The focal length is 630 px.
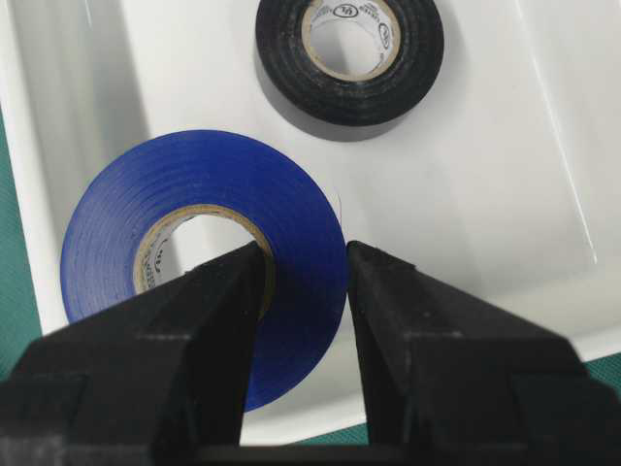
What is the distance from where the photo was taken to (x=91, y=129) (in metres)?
0.229

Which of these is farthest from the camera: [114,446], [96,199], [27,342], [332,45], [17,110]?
[332,45]

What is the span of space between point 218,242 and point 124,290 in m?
0.099

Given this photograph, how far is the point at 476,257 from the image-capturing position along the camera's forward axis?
0.246 metres

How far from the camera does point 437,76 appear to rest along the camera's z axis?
0.256 metres

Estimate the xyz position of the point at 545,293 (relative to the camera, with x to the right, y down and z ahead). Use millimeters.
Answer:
(92, 20, 244)

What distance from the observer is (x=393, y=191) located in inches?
9.71

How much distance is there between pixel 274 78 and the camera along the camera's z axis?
0.228m

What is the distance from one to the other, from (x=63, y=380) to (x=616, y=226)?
0.234 metres

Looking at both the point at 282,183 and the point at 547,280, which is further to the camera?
the point at 547,280

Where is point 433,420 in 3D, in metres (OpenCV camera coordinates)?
(0.014, 0.020, 0.070)

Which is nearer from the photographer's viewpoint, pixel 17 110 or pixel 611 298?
pixel 17 110

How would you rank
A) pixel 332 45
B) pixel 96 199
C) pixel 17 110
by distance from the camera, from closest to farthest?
pixel 96 199 < pixel 17 110 < pixel 332 45

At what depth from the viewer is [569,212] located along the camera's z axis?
25.3 cm

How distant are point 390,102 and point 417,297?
0.144 meters

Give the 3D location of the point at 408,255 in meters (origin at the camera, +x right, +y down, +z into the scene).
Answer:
(0.039, 0.005, 0.243)

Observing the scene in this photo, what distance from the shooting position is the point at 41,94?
19.9 centimetres

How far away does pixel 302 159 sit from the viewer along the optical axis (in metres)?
0.244

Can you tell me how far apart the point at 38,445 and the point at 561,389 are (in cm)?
5.9

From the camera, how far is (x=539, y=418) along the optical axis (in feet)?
0.223

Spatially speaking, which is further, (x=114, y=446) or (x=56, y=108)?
(x=56, y=108)

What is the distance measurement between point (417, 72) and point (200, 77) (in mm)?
83

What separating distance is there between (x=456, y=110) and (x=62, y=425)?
218mm
